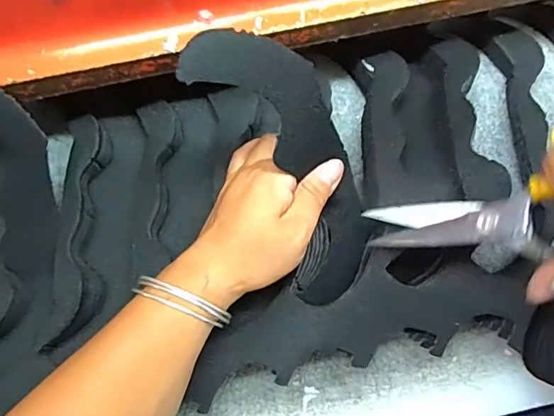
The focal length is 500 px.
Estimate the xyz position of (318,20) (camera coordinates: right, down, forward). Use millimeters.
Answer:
(29, -131, 349)

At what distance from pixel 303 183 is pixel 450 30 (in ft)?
0.670

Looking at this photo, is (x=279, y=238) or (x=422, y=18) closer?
(x=279, y=238)

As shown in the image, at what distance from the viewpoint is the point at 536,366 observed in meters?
0.345

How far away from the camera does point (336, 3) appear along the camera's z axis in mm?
348

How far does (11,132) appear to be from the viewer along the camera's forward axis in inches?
14.29

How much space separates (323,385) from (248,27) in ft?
0.865

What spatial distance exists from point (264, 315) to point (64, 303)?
145 mm

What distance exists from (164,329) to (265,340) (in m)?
0.073

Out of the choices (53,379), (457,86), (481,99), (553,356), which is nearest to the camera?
(53,379)

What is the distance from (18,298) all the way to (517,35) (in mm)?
446

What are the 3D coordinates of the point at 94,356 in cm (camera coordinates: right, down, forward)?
(-10.6, 8.7, 30.0)

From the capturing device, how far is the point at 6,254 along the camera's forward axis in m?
0.392

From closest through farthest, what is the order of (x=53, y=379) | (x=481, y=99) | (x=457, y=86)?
(x=53, y=379)
(x=457, y=86)
(x=481, y=99)

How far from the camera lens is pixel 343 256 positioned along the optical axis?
0.367 m

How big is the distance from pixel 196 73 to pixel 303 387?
234 mm

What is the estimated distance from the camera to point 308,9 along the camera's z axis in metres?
0.349

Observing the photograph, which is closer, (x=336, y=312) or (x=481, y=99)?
(x=336, y=312)

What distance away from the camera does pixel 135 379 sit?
298 mm

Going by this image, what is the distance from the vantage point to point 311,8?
0.349 metres

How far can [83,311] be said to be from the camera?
37.0cm

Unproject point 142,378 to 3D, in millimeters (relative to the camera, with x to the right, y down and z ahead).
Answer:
(-79, 100, 300)
